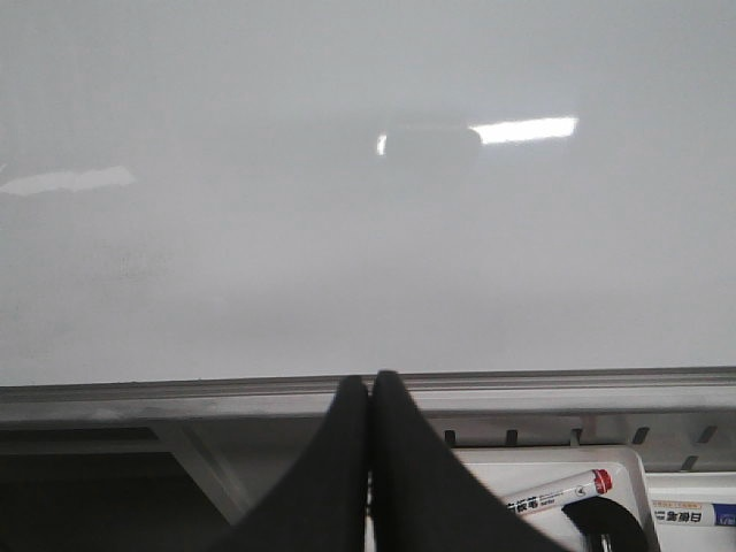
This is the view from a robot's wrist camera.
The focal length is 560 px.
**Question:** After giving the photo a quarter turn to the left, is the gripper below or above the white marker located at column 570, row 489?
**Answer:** below

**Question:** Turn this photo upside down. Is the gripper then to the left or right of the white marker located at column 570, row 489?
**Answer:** right

